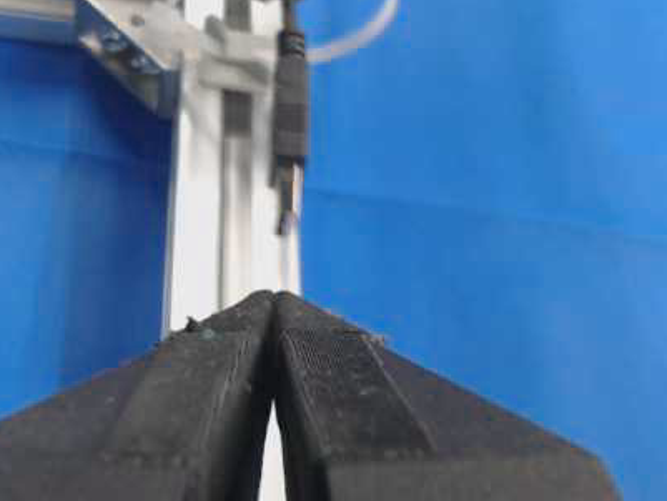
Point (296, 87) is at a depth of 23.4 centimeters.
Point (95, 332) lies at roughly 25.4 centimeters from the camera.
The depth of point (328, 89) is 32.5 centimeters.
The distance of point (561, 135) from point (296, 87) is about 12.9 centimeters.
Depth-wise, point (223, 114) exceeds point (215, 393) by 17.8 centimeters.
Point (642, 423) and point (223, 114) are 13.4 centimeters apart.
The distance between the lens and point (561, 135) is 33.6 centimeters.
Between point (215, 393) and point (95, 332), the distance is 16.2 centimeters.
